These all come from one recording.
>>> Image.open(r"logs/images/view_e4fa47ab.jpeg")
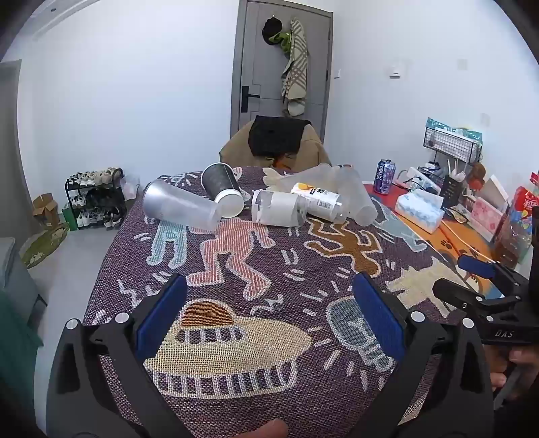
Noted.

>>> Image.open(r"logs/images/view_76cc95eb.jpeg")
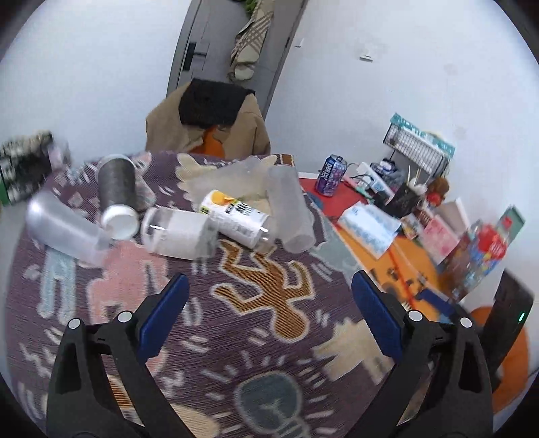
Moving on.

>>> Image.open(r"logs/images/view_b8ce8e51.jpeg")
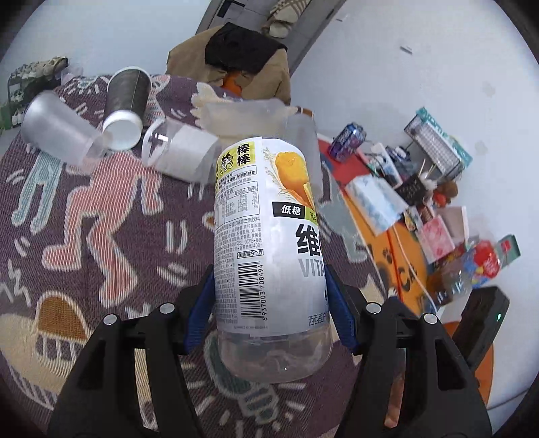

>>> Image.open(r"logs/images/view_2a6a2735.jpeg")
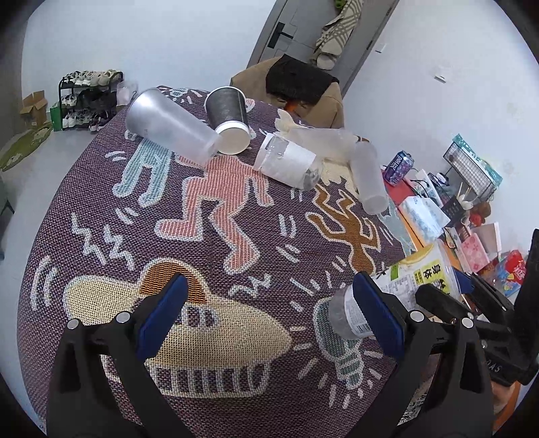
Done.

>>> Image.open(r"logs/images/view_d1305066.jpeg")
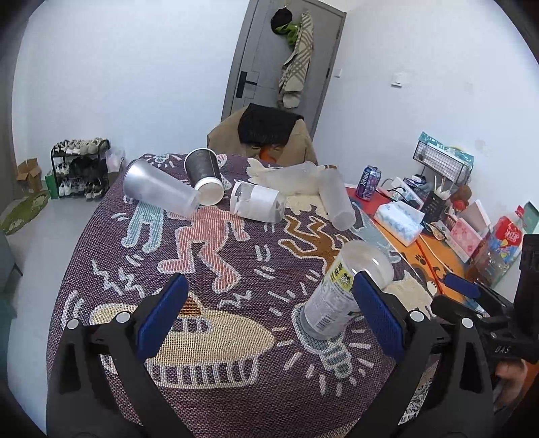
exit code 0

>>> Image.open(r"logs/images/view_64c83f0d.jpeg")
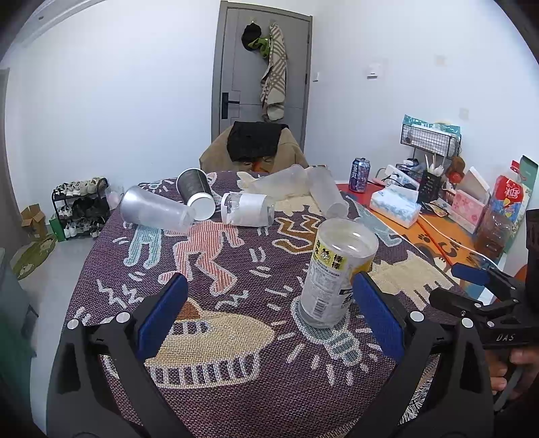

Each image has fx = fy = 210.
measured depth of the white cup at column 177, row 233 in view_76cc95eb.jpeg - 256 millimetres
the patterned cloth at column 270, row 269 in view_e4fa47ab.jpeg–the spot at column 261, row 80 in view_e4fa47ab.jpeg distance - 1714 millimetres
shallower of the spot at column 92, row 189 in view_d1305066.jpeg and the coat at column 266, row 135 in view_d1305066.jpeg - The coat at column 266, row 135 in view_d1305066.jpeg
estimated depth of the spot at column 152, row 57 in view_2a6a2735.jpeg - 1061 millimetres
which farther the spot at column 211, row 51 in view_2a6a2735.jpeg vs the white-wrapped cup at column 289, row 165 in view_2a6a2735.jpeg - The spot at column 211, row 51 in view_2a6a2735.jpeg
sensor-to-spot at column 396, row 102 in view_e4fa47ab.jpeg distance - 972 millimetres
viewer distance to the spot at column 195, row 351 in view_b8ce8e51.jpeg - 160 millimetres
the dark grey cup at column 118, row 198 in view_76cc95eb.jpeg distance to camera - 254 millimetres
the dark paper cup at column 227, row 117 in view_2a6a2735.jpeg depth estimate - 313 millimetres
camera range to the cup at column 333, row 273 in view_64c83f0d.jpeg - 178 millimetres
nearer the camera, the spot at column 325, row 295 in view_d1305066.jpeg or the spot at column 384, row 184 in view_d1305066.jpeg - The spot at column 325, row 295 in view_d1305066.jpeg
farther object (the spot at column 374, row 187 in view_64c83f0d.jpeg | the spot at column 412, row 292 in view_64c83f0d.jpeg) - The spot at column 374, row 187 in view_64c83f0d.jpeg
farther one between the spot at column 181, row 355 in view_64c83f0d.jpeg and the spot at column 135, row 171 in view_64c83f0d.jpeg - The spot at column 135, row 171 in view_64c83f0d.jpeg
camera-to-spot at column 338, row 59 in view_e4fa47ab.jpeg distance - 1394 millimetres
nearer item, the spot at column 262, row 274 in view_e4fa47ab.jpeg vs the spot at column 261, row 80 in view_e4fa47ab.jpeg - The spot at column 262, row 274 in view_e4fa47ab.jpeg
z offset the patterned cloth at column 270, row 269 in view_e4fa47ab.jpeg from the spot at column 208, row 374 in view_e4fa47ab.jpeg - 151 millimetres
